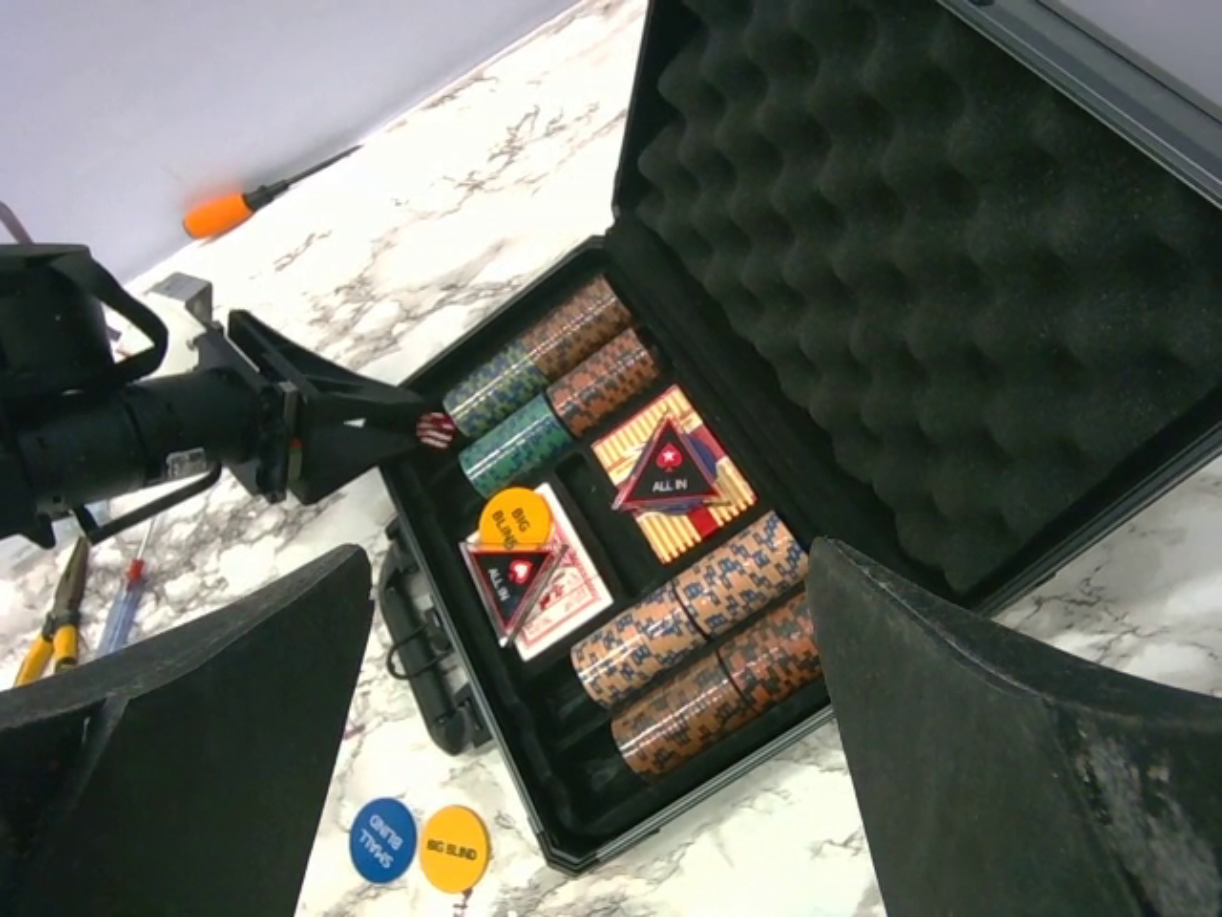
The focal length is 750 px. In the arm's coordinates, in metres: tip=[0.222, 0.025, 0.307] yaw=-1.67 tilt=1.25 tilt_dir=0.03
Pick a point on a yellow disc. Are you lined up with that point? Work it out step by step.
Yellow disc: pixel (455, 849)
Where the gripper would land, going straight down: (794, 667)
Offset right in the image ≈ -0.217 m
Offset up in the image ≈ -0.093 m
Image right, in the arm's axes = (cos(yaw), sin(yaw)) = (cos(-1.67), sin(-1.67)) = (-0.099, -0.995)
Image up, in the arm's axes = (-sin(yaw), cos(yaw)) = (0.995, -0.099)
Move = offset right × image right + offset up × image up = -0.217 × (-0.099, -0.995) + (-0.093) × (0.995, -0.099) = (-0.071, 0.225) m
Target = tip + move = (0.222, 0.025) + (-0.071, 0.225) = (0.151, 0.250) m
Distance to move = √((-0.071)² + 0.225²) = 0.236 m
Lined up (within 0.02 m)? 0.236 ≥ 0.02, so no
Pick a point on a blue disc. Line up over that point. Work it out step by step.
Blue disc: pixel (379, 841)
Where the gripper would land, going straight down: (794, 667)
Offset right in the image ≈ -0.272 m
Offset up in the image ≈ -0.091 m
Image right, in the arm's axes = (cos(yaw), sin(yaw)) = (cos(-1.67), sin(-1.67)) = (-0.099, -0.995)
Image up, in the arm's axes = (-sin(yaw), cos(yaw)) = (0.995, -0.099)
Move = offset right × image right + offset up × image up = -0.272 × (-0.099, -0.995) + (-0.091) × (0.995, -0.099) = (-0.064, 0.280) m
Target = tip + move = (0.222, 0.025) + (-0.064, 0.280) = (0.158, 0.305) m
Distance to move = √((-0.064)² + 0.280²) = 0.287 m
Lined up before the move (within 0.02 m)? 0.287 ≥ 0.02, so no
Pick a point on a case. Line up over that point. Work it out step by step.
Case: pixel (913, 239)
Where the gripper would land, going straight down: (794, 667)
Offset right in the image ≈ 0.080 m
Offset up in the image ≈ 0.155 m
Image right, in the arm's axes = (cos(yaw), sin(yaw)) = (cos(-1.67), sin(-1.67)) = (-0.099, -0.995)
Image up, in the arm's axes = (-sin(yaw), cos(yaw)) = (0.995, -0.099)
Move = offset right × image right + offset up × image up = 0.080 × (-0.099, -0.995) + 0.155 × (0.995, -0.099) = (0.146, -0.095) m
Target = tip + move = (0.222, 0.025) + (0.146, -0.095) = (0.368, -0.070) m
Distance to move = √(0.146² + (-0.095)²) = 0.174 m
Lined up before the move (within 0.02 m)? 0.174 ≥ 0.02, so no
